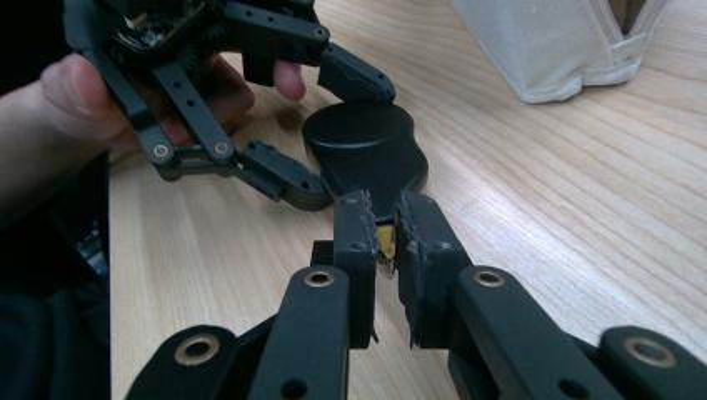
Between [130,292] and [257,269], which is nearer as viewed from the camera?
[257,269]

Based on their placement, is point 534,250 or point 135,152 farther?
point 135,152

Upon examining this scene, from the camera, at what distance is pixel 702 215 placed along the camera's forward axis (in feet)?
0.34

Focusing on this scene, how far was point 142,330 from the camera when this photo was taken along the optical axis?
0.17 meters

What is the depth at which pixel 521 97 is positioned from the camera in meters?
0.16

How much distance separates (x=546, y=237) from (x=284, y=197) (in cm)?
10.2

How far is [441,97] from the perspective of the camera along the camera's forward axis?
0.18 m

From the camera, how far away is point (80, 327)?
24.6 centimetres

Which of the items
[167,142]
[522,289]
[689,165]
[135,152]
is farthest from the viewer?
[135,152]

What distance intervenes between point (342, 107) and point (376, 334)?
10.4cm

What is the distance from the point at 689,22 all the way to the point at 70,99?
0.26 meters

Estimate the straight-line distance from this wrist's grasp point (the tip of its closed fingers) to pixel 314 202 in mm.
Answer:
48

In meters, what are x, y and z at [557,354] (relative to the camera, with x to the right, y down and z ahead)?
(0.029, 0.022, 0.051)

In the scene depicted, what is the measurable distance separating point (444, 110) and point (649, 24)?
0.258 ft

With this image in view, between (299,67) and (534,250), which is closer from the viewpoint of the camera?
(534,250)

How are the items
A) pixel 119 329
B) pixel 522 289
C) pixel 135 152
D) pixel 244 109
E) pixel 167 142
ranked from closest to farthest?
pixel 522 289, pixel 167 142, pixel 119 329, pixel 244 109, pixel 135 152

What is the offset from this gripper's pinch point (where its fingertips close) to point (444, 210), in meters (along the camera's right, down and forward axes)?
(0.027, -0.002, 0.028)

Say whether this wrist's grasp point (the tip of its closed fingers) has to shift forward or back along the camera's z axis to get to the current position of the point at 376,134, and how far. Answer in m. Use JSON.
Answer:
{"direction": "forward", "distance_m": 0.028}

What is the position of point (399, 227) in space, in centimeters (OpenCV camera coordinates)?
(1.1, 0.7, 8.5)

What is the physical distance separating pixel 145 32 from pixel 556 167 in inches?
6.74

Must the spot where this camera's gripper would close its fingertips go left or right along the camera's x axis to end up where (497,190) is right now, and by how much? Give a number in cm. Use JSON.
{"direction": "right", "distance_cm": 4.6}

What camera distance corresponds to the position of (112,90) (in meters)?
0.14

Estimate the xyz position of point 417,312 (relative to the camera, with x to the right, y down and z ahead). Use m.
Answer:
(0.013, 0.023, 0.074)

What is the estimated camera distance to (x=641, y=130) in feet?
0.42

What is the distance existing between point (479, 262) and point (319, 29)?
12.7cm

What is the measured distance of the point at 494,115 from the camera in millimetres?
160

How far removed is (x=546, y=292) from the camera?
109 mm
